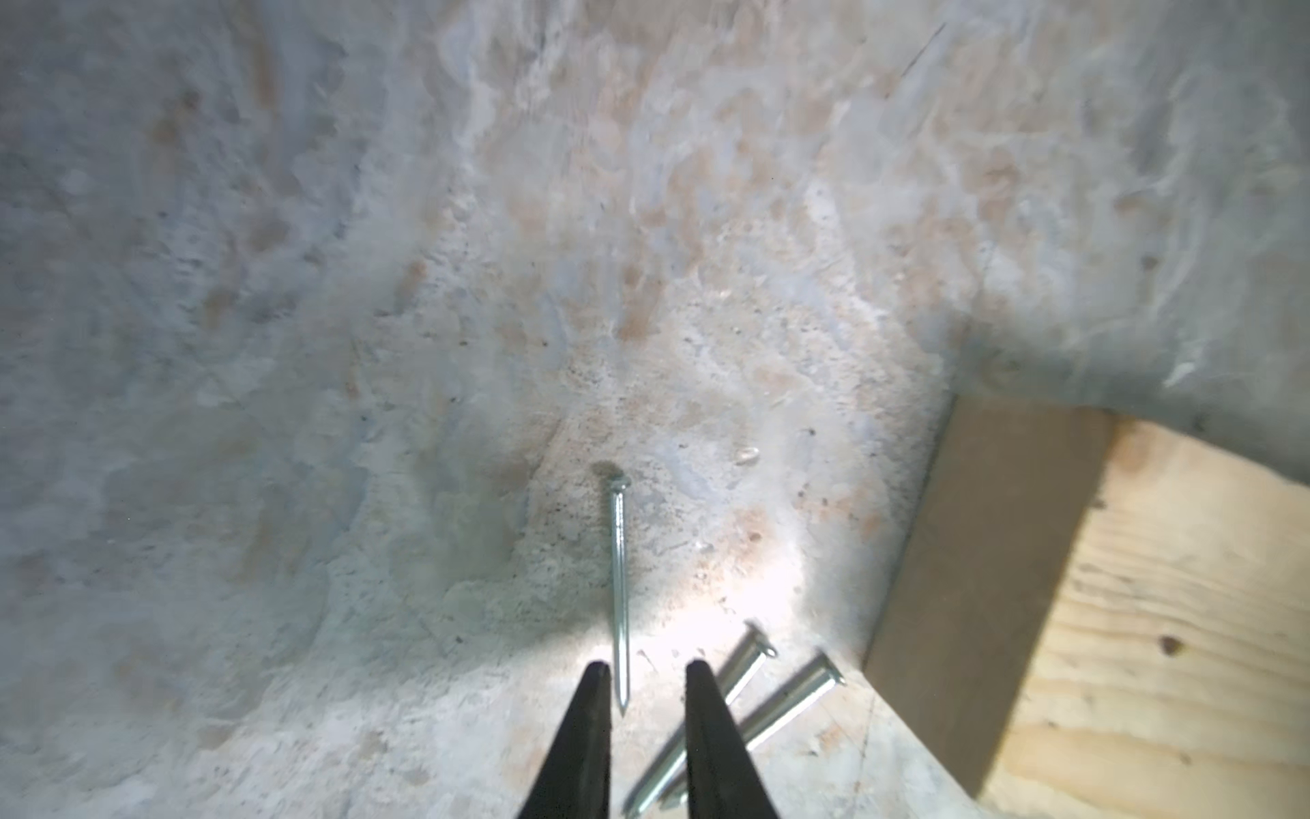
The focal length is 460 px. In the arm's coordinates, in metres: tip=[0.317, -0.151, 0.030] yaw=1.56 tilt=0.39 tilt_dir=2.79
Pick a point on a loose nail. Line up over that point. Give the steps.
Loose nail: pixel (618, 581)
Where the gripper would land: (635, 618)
Gap right in the picture ≈ -0.004 m
Gap up in the picture ≈ 0.009 m
Picture right, in the arm's axes = (cos(yaw), sin(yaw)) = (cos(1.56), sin(1.56)) = (0.011, 1.000)
Picture up, in the arm's axes = (-sin(yaw), cos(yaw)) = (-1.000, 0.011)
Move = gap right × picture right + gap up × picture up = -0.004 × (0.011, 1.000) + 0.009 × (-1.000, 0.011) = (-0.009, -0.004) m
New position = tip + move = (0.317, -0.151) + (-0.009, -0.004) = (0.308, -0.155) m
Length of the move = √((-0.009)² + (-0.004)²) = 0.010 m
Lined up to begin with (within 0.02 m)? 0.010 < 0.02, so yes
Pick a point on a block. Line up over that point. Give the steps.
Block: pixel (1134, 603)
Where the gripper would land: (635, 618)
Gap right in the picture ≈ 0.096 m
Gap up in the picture ≈ 0.016 m
Picture right, in the arm's axes = (cos(yaw), sin(yaw)) = (cos(1.56), sin(1.56)) = (0.011, 1.000)
Picture up, in the arm's axes = (-sin(yaw), cos(yaw)) = (-1.000, 0.011)
Move = gap right × picture right + gap up × picture up = 0.096 × (0.011, 1.000) + 0.016 × (-1.000, 0.011) = (-0.015, 0.096) m
New position = tip + move = (0.317, -0.151) + (-0.015, 0.096) = (0.302, -0.055) m
Length of the move = √((-0.015)² + 0.096²) = 0.097 m
Lined up to begin with (within 0.02 m)? 0.097 ≥ 0.02, so no
